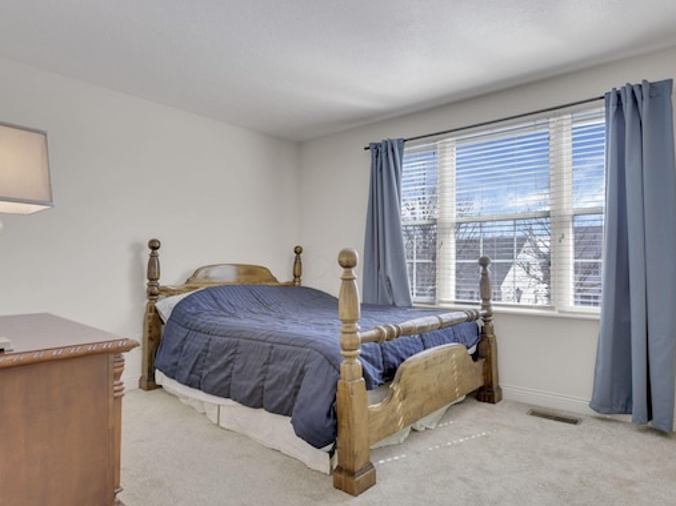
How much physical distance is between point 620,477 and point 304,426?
1.46 meters

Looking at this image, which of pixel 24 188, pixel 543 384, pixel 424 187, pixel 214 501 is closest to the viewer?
pixel 24 188

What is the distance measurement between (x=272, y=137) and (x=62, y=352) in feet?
11.6

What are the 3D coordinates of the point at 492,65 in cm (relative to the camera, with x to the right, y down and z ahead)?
(101, -122, 288)

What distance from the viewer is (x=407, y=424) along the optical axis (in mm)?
2216

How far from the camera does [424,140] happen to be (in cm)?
371

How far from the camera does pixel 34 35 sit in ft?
8.77

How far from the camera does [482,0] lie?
2.18m

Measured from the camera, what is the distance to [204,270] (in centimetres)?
390

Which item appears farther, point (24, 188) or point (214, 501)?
point (214, 501)

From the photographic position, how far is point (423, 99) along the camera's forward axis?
11.5ft

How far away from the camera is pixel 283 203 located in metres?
4.63

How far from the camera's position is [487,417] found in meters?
2.73

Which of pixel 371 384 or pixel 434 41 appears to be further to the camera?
pixel 434 41

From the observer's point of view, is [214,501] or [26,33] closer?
[214,501]

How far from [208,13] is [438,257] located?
2.33m

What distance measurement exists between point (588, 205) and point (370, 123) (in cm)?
206

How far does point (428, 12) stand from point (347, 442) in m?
2.14

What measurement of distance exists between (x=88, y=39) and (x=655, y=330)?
366 cm

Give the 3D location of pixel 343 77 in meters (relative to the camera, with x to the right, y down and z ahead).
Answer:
(0.04, -1.23, 3.15)

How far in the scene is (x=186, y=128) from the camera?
3.89m

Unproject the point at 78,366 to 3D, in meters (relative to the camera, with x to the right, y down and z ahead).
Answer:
(-0.80, 0.35, 1.42)

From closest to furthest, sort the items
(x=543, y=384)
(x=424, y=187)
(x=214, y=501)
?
(x=214, y=501) < (x=543, y=384) < (x=424, y=187)
